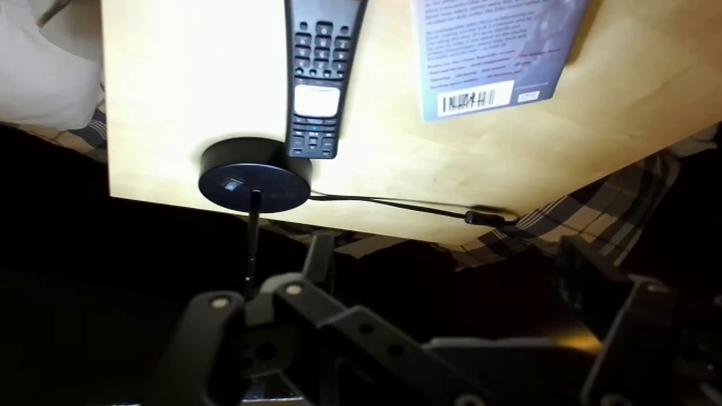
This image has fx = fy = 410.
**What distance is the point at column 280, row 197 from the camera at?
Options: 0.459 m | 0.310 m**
0.459 m

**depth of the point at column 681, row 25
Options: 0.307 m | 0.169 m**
0.307 m

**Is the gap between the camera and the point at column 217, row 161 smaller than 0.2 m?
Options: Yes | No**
No

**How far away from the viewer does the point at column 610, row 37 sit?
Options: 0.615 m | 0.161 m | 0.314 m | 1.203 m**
0.314 m

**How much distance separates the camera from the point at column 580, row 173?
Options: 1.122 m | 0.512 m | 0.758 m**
0.512 m

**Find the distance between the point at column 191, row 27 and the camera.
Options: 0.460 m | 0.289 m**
0.289 m

